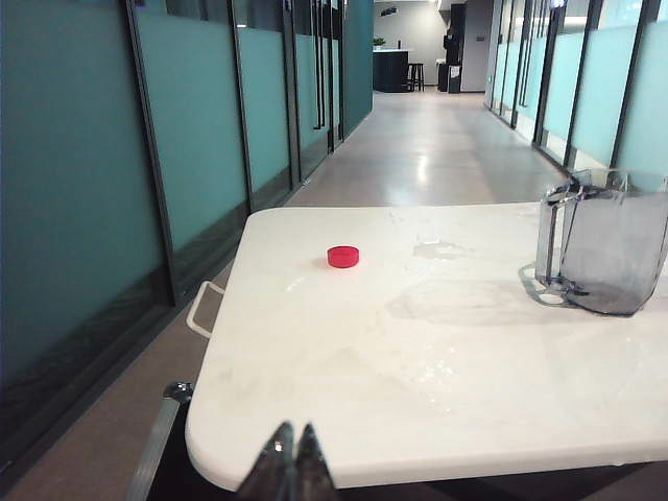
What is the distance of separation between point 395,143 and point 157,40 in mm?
2908

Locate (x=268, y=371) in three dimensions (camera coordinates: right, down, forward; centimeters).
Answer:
(-5.0, 8.1, 32.0)

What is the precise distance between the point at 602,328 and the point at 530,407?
0.123 metres

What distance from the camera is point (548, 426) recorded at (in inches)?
10.62

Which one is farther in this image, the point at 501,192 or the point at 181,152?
the point at 501,192

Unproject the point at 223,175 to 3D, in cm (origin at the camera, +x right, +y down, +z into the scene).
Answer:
(-61.1, -39.0, 243.3)

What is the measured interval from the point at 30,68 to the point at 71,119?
18.2 cm

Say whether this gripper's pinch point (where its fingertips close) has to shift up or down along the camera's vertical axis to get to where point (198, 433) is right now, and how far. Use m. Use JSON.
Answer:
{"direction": "down", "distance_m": 0.064}

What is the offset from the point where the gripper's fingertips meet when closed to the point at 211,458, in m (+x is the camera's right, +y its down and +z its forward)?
(-0.060, 0.072, 0.157)

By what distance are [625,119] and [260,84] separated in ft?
7.137

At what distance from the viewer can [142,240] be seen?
176.9cm

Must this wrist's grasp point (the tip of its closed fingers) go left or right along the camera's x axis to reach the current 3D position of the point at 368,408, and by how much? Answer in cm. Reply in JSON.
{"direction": "right", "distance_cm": 2.5}

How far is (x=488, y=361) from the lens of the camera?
0.327 meters

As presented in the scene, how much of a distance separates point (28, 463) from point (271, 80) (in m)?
2.355

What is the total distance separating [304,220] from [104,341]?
4.100 ft

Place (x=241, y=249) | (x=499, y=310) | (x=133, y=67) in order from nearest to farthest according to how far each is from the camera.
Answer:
(x=499, y=310) → (x=241, y=249) → (x=133, y=67)

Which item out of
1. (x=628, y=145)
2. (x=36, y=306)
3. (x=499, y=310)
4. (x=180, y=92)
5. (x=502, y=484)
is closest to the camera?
(x=499, y=310)

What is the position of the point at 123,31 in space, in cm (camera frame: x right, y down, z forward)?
(-75.2, -75.5, 163.4)

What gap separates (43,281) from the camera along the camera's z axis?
1.318 m

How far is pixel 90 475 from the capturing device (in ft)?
3.918

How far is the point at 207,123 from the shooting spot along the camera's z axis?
2.242 m

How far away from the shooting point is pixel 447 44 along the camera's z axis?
18.498ft

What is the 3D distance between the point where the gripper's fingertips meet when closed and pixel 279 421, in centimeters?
19.3

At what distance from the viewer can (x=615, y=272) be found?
1.208 ft

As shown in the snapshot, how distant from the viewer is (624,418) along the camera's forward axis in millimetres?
275

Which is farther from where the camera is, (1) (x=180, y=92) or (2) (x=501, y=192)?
(2) (x=501, y=192)

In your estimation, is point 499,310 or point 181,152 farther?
point 181,152
